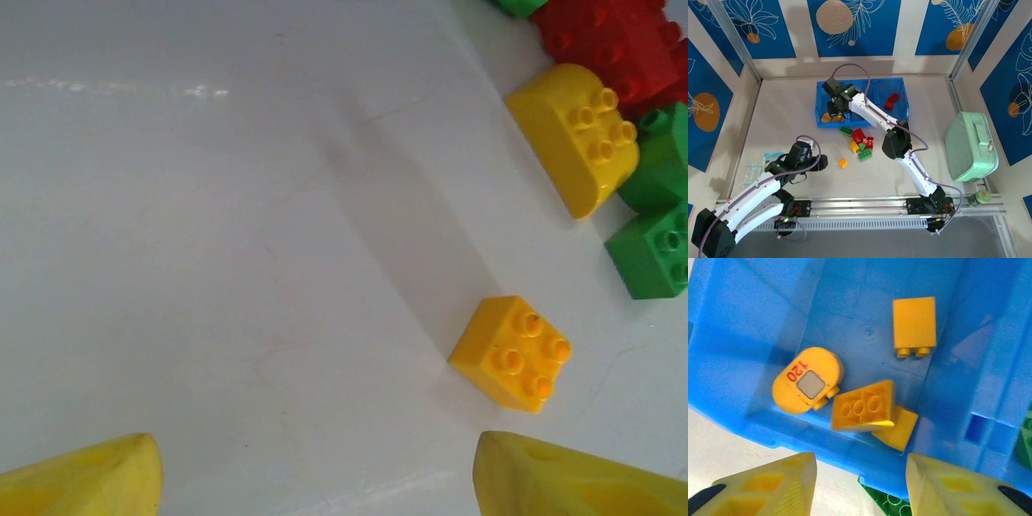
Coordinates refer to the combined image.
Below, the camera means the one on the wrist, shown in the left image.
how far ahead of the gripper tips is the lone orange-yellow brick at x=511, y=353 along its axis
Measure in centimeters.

7 cm

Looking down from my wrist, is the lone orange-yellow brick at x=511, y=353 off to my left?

no

